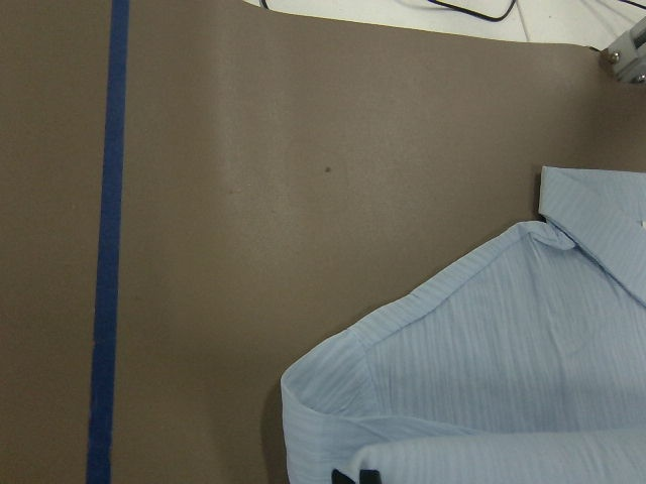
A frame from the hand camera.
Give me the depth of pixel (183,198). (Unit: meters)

Pixel (183,198) sits about 0.26 meters away.

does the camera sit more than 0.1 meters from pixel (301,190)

Yes

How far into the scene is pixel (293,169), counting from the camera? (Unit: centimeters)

28 centimeters, roughly.

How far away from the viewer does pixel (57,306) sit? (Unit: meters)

It's roughly 0.22 meters from the lens.

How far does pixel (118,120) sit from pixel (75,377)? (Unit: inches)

Approximately 5 inches.

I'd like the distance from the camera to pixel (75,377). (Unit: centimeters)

21 centimeters or so.

